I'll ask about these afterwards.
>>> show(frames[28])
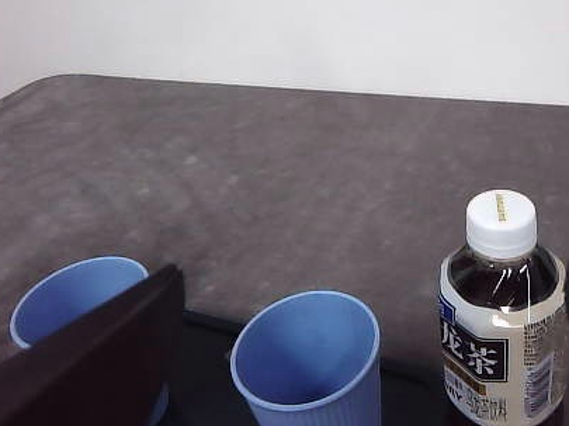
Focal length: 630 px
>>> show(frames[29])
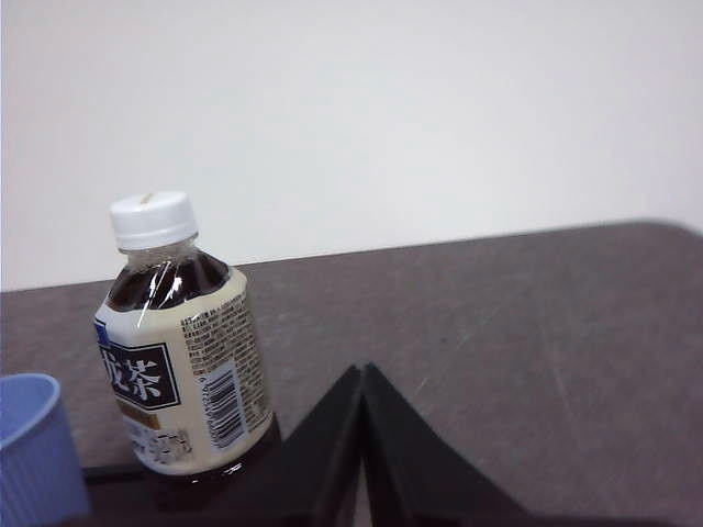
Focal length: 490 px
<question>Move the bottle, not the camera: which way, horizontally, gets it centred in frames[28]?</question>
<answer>Left</answer>
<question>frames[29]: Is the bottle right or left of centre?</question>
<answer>Left</answer>
